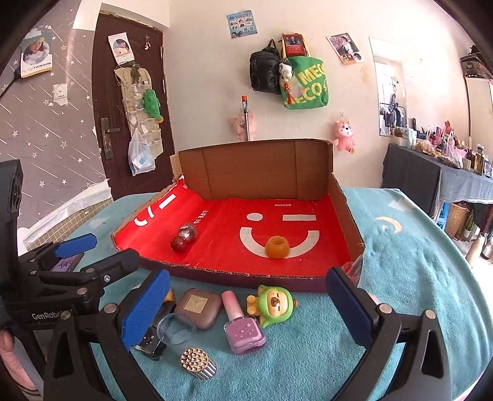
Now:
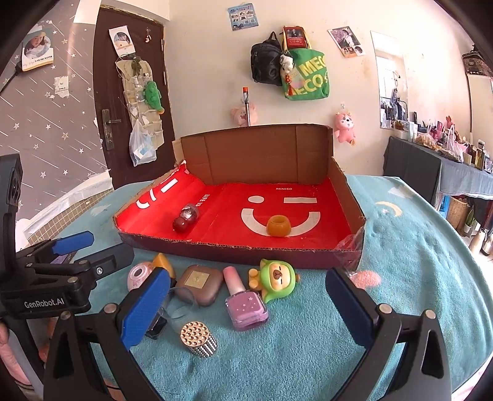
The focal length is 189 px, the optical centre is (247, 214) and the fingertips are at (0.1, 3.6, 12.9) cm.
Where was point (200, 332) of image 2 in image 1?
[200, 358]
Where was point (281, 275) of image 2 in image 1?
[278, 302]
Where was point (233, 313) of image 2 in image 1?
[232, 339]
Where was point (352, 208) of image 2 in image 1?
[352, 232]
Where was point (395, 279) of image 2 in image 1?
[392, 301]
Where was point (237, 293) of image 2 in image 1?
[235, 319]
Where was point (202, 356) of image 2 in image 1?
[202, 379]
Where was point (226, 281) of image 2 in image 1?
[225, 306]
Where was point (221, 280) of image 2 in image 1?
[219, 304]
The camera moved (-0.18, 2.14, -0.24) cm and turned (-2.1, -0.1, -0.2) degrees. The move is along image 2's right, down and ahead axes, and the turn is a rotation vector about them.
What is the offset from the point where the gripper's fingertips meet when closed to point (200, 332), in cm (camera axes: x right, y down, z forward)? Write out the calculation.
Match in image 1: (200, 358)
Lens distortion: too large to triangulate
Depth ≈ 13.1 cm
Right of the camera ≈ -3.8 cm
Down from the camera ≈ 9.7 cm
Offset = (right, down, depth) − fingertips = (-3.8, 9.7, 13.1) − (0.1, 3.6, 12.9) = (-3.9, 6.1, 0.2) cm
Between the fingers? no
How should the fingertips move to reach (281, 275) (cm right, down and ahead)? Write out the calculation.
Match in image 1: (278, 302)
Lens distortion: too large to triangulate
Depth ≈ 17.6 cm
Right of the camera ≈ 3.3 cm
Down from the camera ≈ 6.0 cm
Offset = (right, down, depth) − fingertips = (3.3, 6.0, 17.6) − (0.1, 3.6, 12.9) = (3.2, 2.4, 4.7) cm
Between the fingers? no
